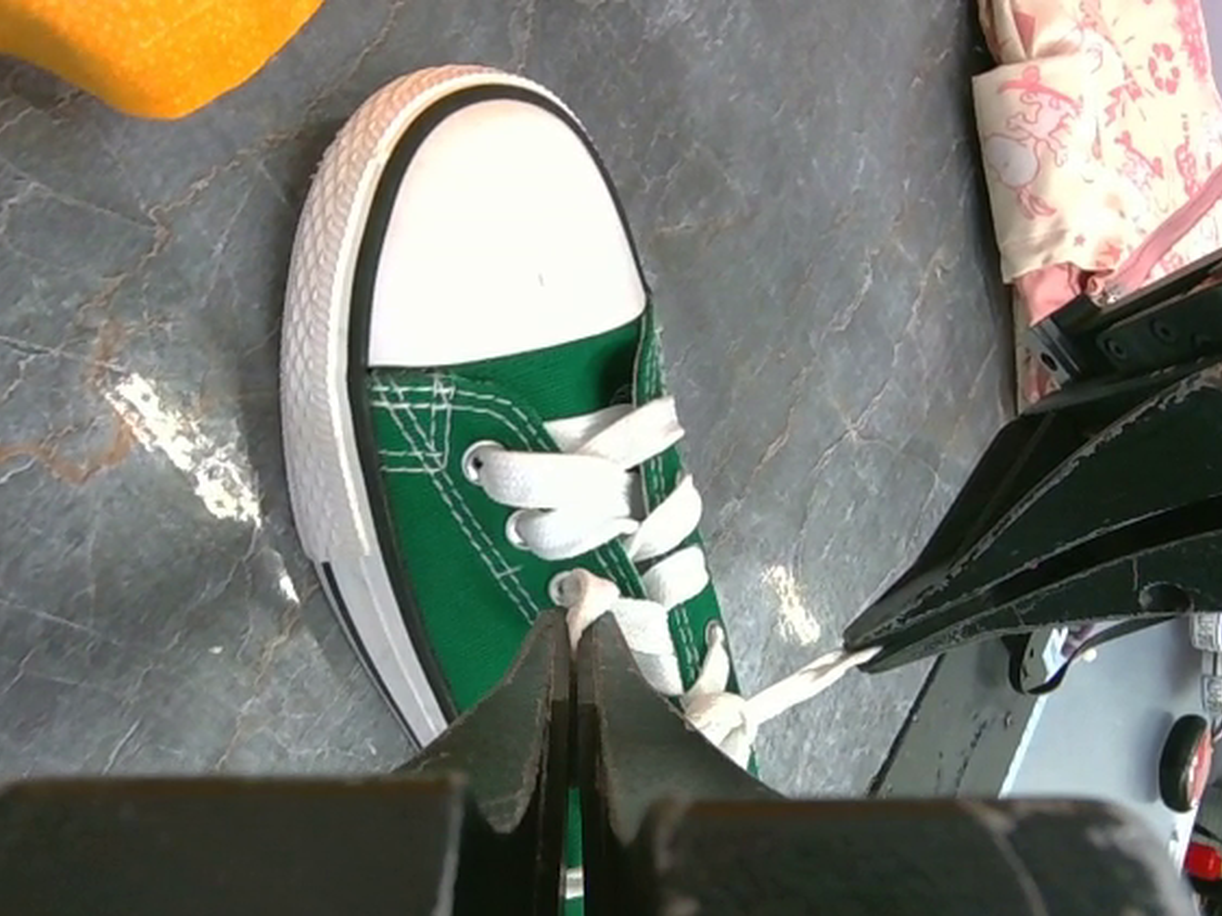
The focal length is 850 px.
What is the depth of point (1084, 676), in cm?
56.1
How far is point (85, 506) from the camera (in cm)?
15.4
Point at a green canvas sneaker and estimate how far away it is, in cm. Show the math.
Position in the image: (489, 476)
Endpoints: (302, 537), (663, 382)
Apparent size = √((663 − 302)² + (537 − 382)²) = 393 px
Physical size ≈ 8.3 cm
Distance from the camera = focal length × physical size / apparent size = 850 × 8.3 / 393 = 18.0 cm
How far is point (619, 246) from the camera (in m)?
0.182
